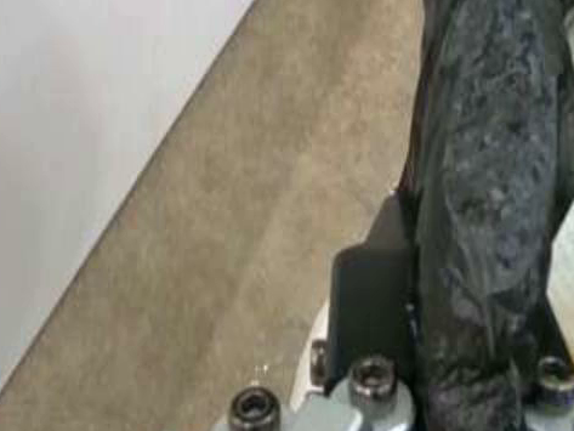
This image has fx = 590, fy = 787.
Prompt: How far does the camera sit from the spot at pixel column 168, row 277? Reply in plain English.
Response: The picture puts the spot at pixel column 168, row 277 at a depth of 63.1 centimeters.

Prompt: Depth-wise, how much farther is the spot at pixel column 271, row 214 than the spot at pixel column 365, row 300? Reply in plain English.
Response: Subtracting the depth of the spot at pixel column 365, row 300 from that of the spot at pixel column 271, row 214 gives 56.4 centimeters.

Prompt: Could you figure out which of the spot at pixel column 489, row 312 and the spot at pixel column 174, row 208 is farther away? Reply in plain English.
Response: Of the spot at pixel column 489, row 312 and the spot at pixel column 174, row 208, the camera is farther from the spot at pixel column 174, row 208.

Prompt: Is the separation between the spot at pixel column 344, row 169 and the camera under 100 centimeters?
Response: Yes.

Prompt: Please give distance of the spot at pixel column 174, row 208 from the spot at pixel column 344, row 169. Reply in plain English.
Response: The 3D distance between the spot at pixel column 174, row 208 and the spot at pixel column 344, row 169 comes to 19.8 centimeters.

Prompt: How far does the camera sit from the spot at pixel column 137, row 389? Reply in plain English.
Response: From where the picture was taken, the spot at pixel column 137, row 389 is about 57.7 centimeters away.

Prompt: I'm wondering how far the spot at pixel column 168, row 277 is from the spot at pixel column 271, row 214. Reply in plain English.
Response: The 3D distance between the spot at pixel column 271, row 214 and the spot at pixel column 168, row 277 comes to 12.3 centimeters.

